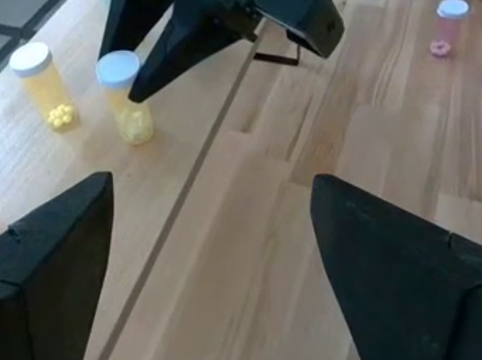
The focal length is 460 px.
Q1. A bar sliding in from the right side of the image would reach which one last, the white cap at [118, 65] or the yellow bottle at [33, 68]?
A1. the yellow bottle

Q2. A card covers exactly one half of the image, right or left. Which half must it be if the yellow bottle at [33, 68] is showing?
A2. right

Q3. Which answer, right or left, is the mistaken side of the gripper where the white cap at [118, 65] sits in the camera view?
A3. right

